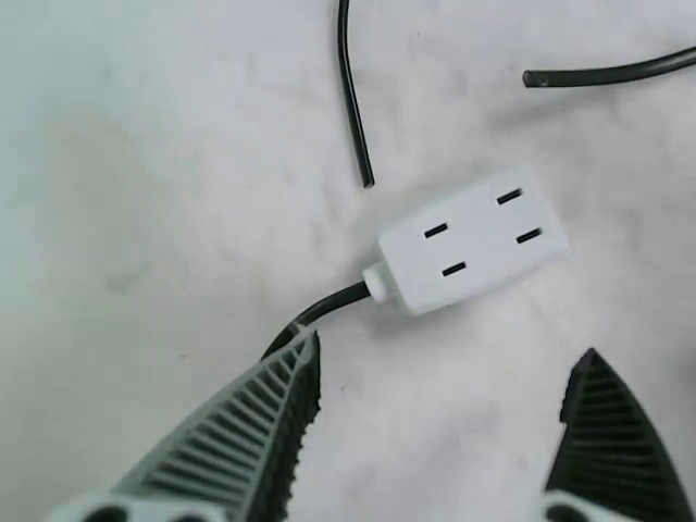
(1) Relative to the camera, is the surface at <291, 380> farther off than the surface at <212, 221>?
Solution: Nope.
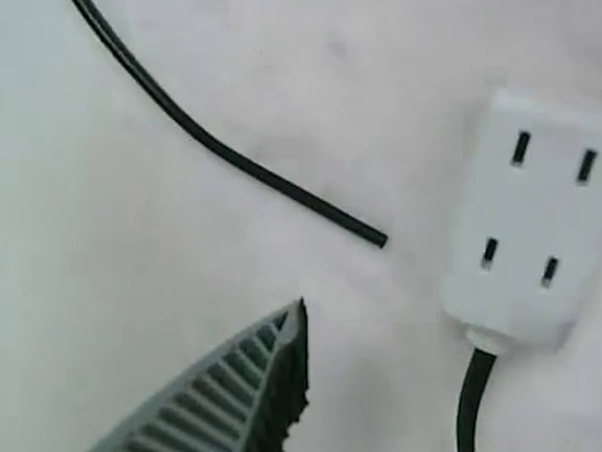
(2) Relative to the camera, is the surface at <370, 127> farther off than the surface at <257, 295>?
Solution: Nope.
